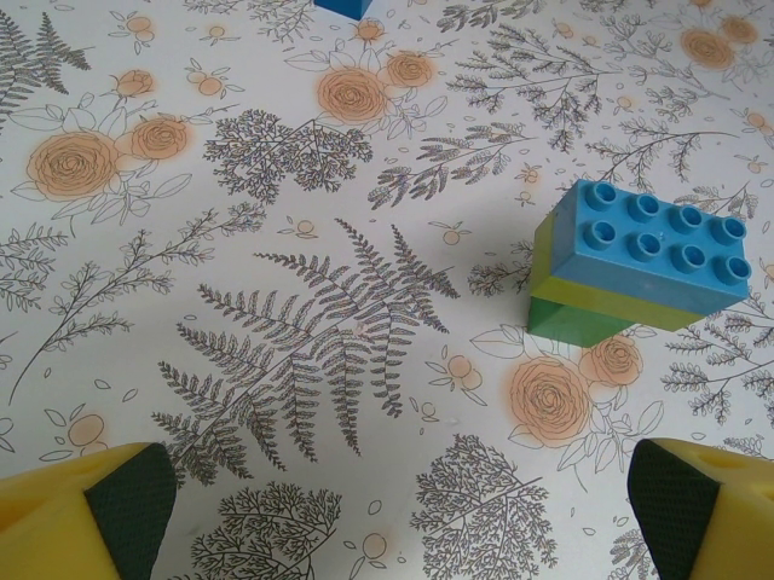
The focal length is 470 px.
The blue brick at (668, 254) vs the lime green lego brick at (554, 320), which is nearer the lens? the blue brick
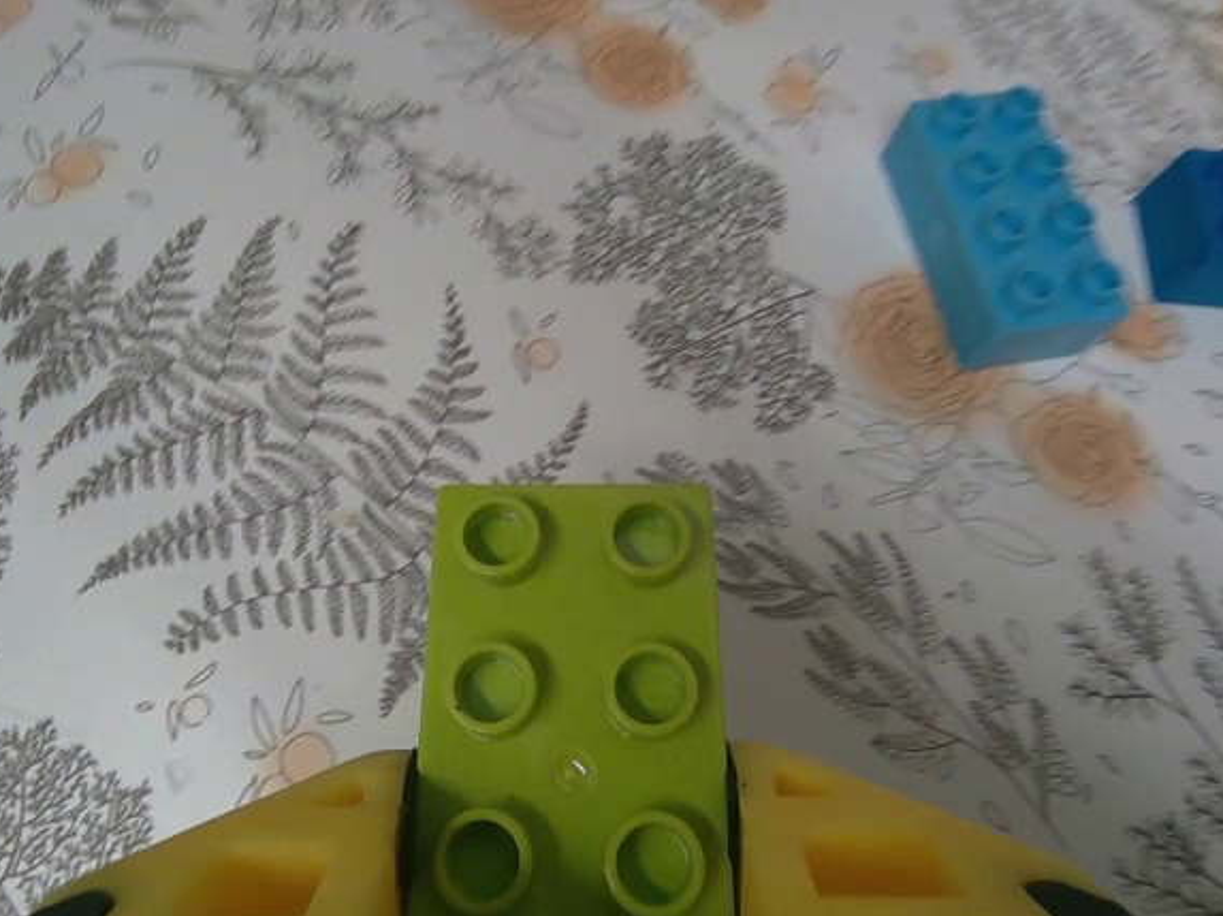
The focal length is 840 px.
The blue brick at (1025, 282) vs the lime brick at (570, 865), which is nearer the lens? the lime brick
